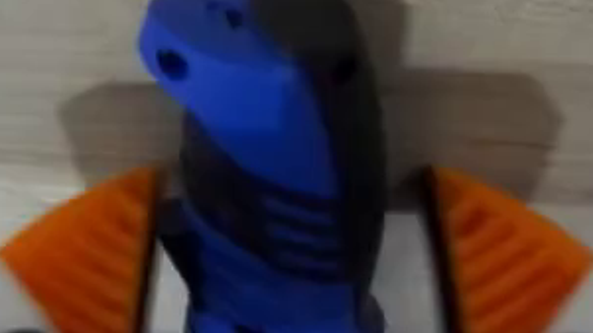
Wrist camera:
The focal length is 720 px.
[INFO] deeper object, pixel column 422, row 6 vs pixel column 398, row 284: Pixel column 398, row 284.
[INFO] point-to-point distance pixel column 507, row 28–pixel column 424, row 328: 12cm.
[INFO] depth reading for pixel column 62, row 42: 18cm.
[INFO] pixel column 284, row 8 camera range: 17cm.
